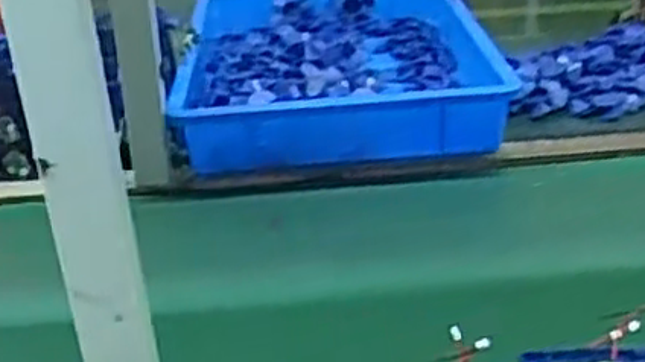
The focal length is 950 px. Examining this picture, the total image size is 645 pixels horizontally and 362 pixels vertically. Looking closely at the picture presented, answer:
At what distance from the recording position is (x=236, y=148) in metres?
0.988

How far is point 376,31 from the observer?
1.348 m

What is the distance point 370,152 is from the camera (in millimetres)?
1013

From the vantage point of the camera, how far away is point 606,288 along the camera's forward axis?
0.984 meters

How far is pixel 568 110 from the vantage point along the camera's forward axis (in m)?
1.087

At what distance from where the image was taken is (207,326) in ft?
3.439

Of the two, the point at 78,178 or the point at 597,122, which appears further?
the point at 597,122

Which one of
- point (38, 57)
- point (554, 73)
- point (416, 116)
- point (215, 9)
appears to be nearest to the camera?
point (38, 57)

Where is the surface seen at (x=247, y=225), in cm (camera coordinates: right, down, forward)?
(-8.1, 4.8, 101.8)

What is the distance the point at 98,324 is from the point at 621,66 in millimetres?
792

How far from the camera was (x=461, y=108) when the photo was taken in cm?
98.0

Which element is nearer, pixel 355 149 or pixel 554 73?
pixel 355 149

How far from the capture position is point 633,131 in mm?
1047

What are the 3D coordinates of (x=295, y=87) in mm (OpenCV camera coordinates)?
(-28, -100, 1013)

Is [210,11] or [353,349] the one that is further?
[210,11]

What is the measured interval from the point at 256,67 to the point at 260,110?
0.106 m

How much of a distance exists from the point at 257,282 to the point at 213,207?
98 mm

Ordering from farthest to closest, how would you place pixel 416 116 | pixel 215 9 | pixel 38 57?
1. pixel 215 9
2. pixel 416 116
3. pixel 38 57

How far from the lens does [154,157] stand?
0.955 meters

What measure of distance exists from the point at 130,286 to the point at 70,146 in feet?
0.314

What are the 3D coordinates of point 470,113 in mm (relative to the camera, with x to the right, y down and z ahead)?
(153, -70, 980)

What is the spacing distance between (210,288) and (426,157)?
0.900 ft

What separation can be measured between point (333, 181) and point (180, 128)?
17.7 centimetres
